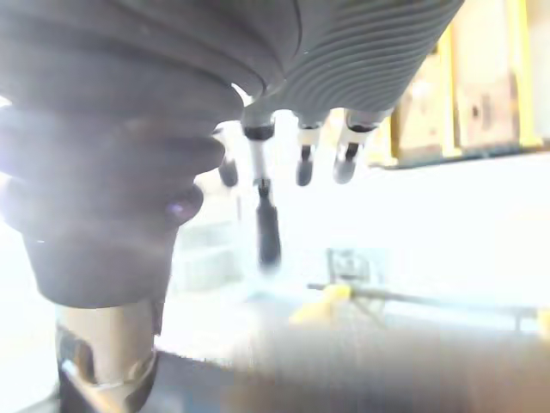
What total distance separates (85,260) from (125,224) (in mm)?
25

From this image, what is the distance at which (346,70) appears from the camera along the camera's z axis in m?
0.069

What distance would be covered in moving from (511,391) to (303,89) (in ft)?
0.737

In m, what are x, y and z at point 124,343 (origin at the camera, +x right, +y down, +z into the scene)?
(-0.062, 0.054, 0.112)

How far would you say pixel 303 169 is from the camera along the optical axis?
16.1 centimetres

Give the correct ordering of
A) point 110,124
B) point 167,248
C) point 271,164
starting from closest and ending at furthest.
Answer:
point 110,124, point 167,248, point 271,164

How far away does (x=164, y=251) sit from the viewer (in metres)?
0.079

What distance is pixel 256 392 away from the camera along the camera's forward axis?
14.3cm

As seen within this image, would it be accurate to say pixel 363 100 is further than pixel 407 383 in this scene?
No

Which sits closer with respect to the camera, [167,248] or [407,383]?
[167,248]

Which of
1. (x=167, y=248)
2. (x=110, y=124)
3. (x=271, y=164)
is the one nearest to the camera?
(x=110, y=124)

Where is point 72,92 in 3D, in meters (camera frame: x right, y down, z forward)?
(-0.031, -0.020, 0.041)

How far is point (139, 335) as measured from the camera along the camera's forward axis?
116mm

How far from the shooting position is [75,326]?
10.8 cm

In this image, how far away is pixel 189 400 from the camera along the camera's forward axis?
128 millimetres

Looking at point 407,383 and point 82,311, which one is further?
point 407,383

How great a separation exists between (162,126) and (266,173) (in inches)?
3.40

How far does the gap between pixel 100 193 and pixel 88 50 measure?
2.7 cm

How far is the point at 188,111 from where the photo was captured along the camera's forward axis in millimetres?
56

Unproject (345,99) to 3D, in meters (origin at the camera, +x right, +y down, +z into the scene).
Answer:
(0.024, -0.038, 0.082)

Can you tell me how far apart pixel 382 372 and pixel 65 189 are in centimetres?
19.3

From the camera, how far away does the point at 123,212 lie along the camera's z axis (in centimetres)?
6.1

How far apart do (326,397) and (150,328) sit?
0.348 feet
